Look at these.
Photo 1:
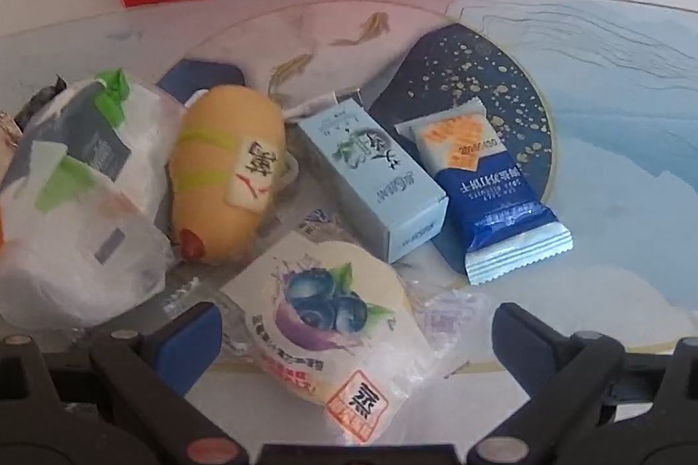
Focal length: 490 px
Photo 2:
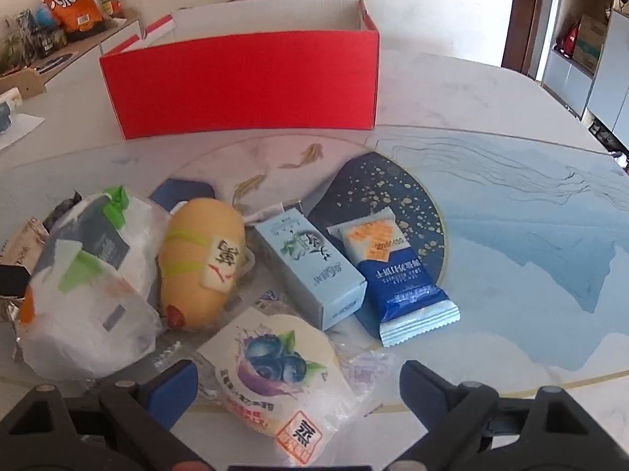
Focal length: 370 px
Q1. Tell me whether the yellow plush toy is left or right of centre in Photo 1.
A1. left

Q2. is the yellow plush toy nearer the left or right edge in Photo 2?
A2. left

